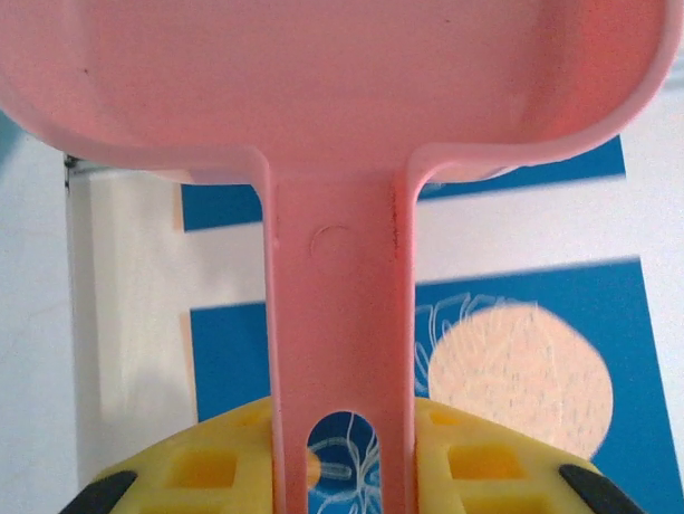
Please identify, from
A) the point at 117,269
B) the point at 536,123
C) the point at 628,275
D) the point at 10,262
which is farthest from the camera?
the point at 117,269

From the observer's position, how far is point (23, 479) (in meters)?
0.456

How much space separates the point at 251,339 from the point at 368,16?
0.543 metres

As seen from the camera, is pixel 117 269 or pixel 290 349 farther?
pixel 117 269

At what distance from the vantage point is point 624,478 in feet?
1.810

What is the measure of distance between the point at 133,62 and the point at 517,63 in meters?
0.098

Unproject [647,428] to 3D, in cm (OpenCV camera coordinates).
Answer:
(39.0, 21.9, 55.6)

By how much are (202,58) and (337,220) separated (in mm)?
65

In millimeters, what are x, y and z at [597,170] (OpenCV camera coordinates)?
(347, -117, 593)

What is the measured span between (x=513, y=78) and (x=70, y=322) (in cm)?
60.3

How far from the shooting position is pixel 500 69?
0.113 meters

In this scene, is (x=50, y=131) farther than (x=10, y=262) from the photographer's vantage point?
No

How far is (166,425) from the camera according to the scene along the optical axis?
0.605 metres

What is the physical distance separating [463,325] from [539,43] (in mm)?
511

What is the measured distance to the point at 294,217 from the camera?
78 millimetres

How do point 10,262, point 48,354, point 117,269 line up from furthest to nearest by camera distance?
point 117,269 > point 48,354 > point 10,262

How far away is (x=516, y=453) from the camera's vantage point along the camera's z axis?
2.84 inches

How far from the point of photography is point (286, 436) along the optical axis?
3.02 inches

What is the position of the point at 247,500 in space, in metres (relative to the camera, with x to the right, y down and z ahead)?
(-0.013, 0.034, 0.061)

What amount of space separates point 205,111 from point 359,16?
4.7cm

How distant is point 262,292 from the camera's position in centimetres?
61.6

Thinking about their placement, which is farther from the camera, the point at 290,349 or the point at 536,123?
the point at 536,123

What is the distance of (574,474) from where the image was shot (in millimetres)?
64
